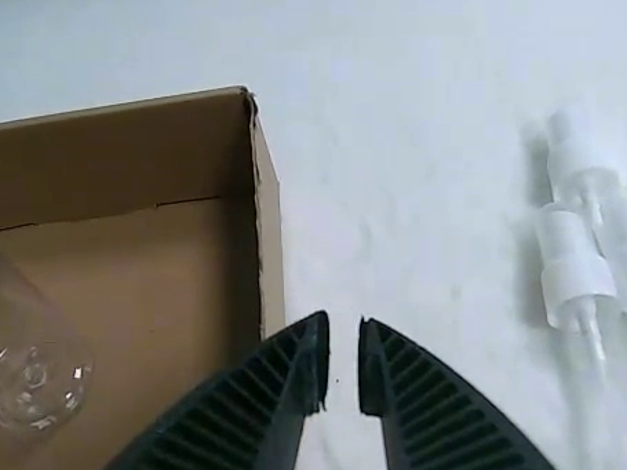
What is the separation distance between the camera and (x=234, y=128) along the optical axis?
23.9 centimetres

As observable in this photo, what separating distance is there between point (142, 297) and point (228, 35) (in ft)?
0.560

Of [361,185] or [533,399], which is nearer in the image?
[533,399]

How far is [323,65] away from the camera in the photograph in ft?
1.085

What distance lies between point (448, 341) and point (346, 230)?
0.065m

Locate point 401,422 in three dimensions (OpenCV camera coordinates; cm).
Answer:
(1.5, 3.1, 10.2)

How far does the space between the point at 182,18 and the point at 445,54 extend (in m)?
0.157

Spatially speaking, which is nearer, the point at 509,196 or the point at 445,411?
the point at 445,411

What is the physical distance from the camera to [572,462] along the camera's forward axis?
0.625 ft

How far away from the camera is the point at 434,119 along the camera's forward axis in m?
0.294

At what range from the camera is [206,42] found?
35.8 centimetres

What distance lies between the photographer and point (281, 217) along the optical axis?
0.270 meters

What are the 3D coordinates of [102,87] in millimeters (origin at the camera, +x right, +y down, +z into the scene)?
(-112, -79, 348)

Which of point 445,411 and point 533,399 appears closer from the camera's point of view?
point 445,411

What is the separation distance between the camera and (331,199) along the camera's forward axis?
273 mm

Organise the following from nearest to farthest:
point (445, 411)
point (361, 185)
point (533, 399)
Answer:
1. point (445, 411)
2. point (533, 399)
3. point (361, 185)

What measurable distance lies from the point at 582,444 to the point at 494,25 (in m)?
0.226

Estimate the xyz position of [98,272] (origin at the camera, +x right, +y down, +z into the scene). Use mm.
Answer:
(-90, 16, 272)

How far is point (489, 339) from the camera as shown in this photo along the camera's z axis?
22.3cm

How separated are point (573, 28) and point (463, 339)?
0.192 meters

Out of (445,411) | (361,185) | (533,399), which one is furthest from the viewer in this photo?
(361,185)

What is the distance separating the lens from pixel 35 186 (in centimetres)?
26.6

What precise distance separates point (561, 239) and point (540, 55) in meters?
0.114
